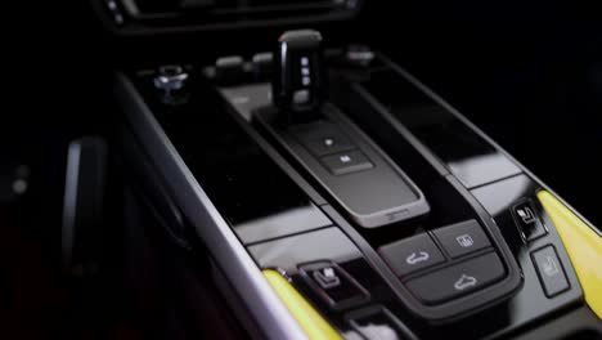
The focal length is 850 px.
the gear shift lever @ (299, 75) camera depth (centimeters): 70
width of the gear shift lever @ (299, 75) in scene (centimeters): 4
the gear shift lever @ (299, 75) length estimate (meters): 0.07
